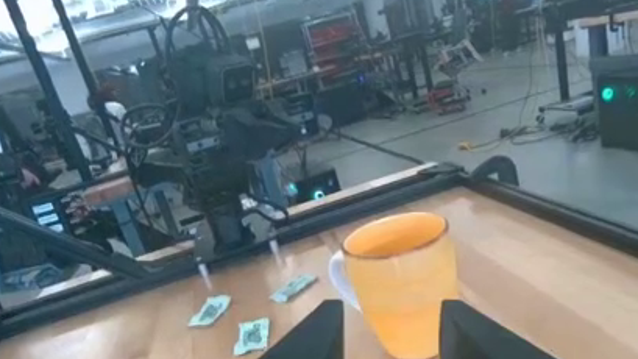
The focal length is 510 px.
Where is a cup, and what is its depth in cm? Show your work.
Location: (401, 283)
Edges: (356, 298), (457, 277)
Apparent span = √((457 - 356)² + (298 - 277)²) = 103 px
Physical span ≈ 8.0 cm
Distance from the camera = focal length · physical span / apparent span = 510 · 8.0 / 103 = 39.6 cm
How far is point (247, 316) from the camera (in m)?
0.572
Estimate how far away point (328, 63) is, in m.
4.472
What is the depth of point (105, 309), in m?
0.708
